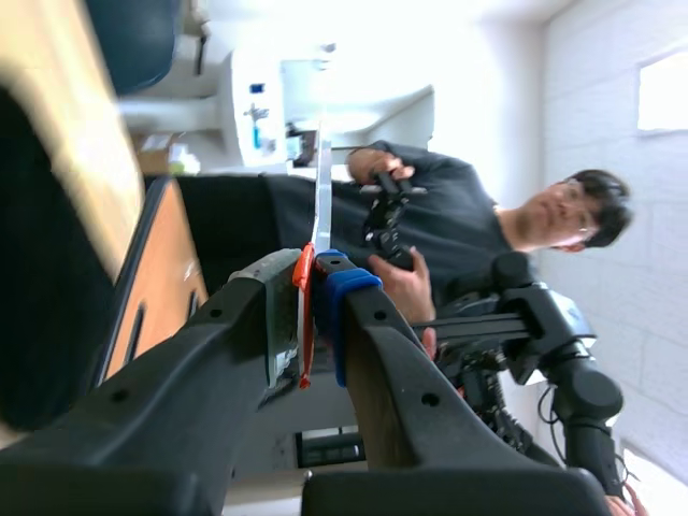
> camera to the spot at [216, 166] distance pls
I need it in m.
The depth is 2.254m.
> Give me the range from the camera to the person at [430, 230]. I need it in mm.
Looks like 1060mm.
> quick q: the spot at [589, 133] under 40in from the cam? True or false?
False.
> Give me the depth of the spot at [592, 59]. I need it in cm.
208.7cm, roughly.
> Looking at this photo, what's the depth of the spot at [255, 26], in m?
That's 2.292m.
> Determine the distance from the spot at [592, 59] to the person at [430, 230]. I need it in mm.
About 1714mm apart.
